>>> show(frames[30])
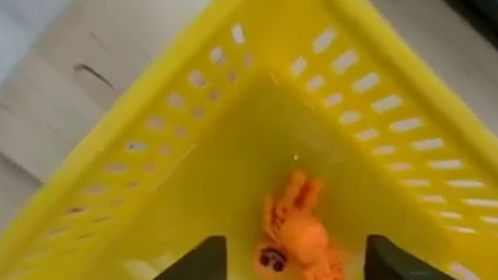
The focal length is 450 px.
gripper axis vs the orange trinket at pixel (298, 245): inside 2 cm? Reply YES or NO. YES
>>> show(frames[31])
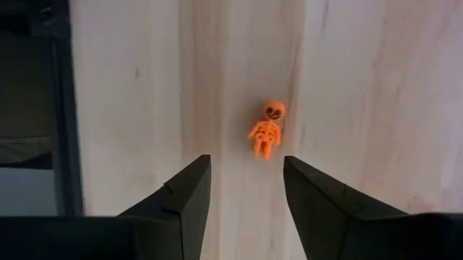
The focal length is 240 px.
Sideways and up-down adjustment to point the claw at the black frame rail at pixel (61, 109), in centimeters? 11.8 cm to the left; 1.5 cm up
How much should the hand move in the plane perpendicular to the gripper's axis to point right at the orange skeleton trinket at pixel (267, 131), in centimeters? 1.1 cm to the right; 0.7 cm up
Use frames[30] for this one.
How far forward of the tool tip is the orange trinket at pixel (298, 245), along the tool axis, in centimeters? 2.4 cm
